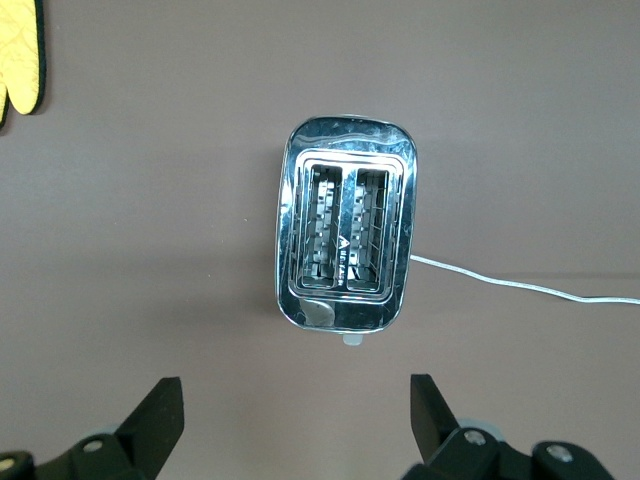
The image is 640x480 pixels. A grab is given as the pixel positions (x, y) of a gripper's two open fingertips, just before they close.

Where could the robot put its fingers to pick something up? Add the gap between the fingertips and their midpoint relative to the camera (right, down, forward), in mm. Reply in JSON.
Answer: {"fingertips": [[363, 233], [421, 235]], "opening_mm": 71, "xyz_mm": [86, -9, 476]}

